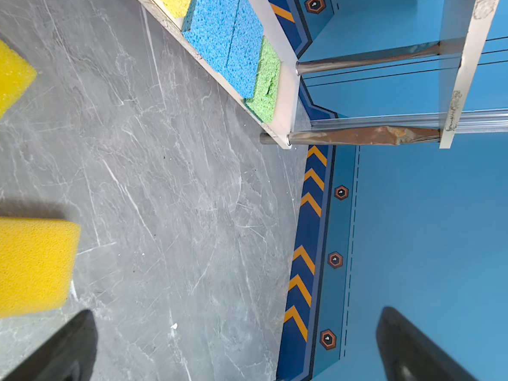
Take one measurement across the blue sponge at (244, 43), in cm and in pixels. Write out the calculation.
Real span ≈ 12.6 cm
Endpoints: (237, 91), (250, 6)
Apparent span = sqrt((250 - 237)^2 + (91 - 6)^2) = 86 px
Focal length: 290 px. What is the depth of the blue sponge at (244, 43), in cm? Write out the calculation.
Distance = focal length * real span / apparent span = 290 * 12.6 / 86 = 42.5 cm
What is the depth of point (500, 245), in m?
0.696
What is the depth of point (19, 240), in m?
0.228
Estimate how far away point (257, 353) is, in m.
0.647
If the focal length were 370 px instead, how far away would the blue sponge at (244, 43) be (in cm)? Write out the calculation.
Distance = focal length * real span / apparent span = 370 * 12.6 / 86 = 54.2 cm
